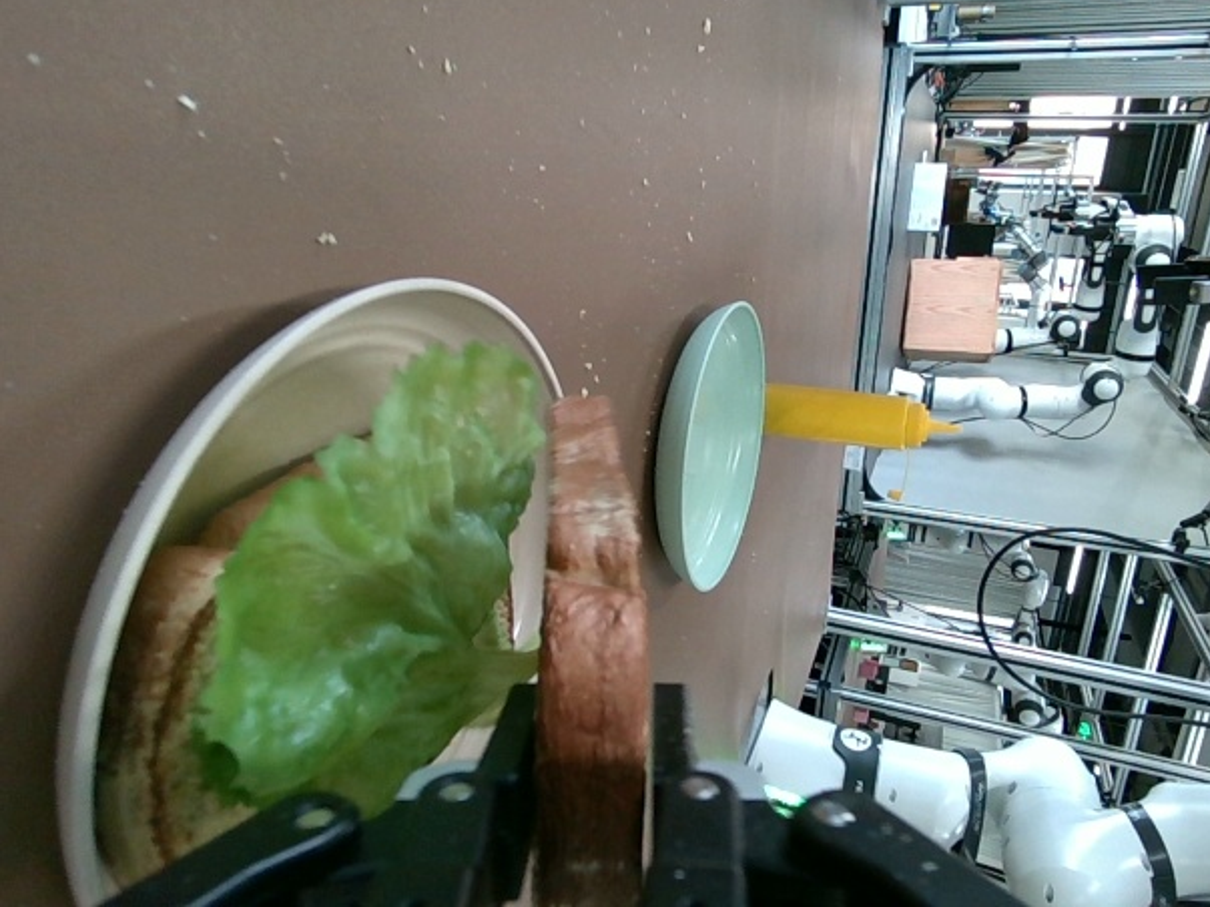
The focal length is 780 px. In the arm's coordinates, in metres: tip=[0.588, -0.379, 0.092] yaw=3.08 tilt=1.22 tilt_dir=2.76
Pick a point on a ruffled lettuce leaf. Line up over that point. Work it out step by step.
Ruffled lettuce leaf: pixel (358, 655)
Where the gripper would land: (239, 628)
Offset right in the image ≈ -0.017 m, ignoring height (the point only appears right of the landing spot because of the viewpoint)
Offset up in the image ≈ 0.021 m, ignoring height (the point only appears below the landing spot because of the viewpoint)
Image right, in the arm's axes = (cos(yaw), sin(yaw)) = (cos(3.08), sin(3.08)) = (-0.998, 0.062)
Image up, in the arm's axes = (-sin(yaw), cos(yaw)) = (-0.062, -0.998)
Move = offset right * image right + offset up * image up = -0.017 * (-0.998, 0.062) + 0.021 * (-0.062, -0.998) = (0.016, -0.022) m
New position = tip + move = (0.588, -0.379) + (0.016, -0.022) = (0.604, -0.401) m
Length of the move = sqrt(0.016^2 + (-0.022)^2) = 0.027 m
Lined up to begin with (within 0.02 m)? 0.027 >= 0.02, so no
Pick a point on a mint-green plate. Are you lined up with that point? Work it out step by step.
Mint-green plate: pixel (711, 424)
Where the gripper would land: (239, 628)
Offset right in the image ≈ 0.389 m
Offset up in the image ≈ -0.089 m, ignoring height (the point only appears above the landing spot because of the viewpoint)
Image right, in the arm's axes = (cos(yaw), sin(yaw)) = (cos(3.08), sin(3.08)) = (-0.998, 0.062)
Image up, in the arm's axes = (-sin(yaw), cos(yaw)) = (-0.062, -0.998)
Move = offset right * image right + offset up * image up = 0.389 * (-0.998, 0.062) + (-0.089) * (-0.062, -0.998) = (-0.383, 0.113) m
New position = tip + move = (0.588, -0.379) + (-0.383, 0.113) = (0.205, -0.266) m
Length of the move = sqrt((-0.383)^2 + 0.113^2) = 0.399 m
Lined up (within 0.02 m)? 0.399 >= 0.02, so no
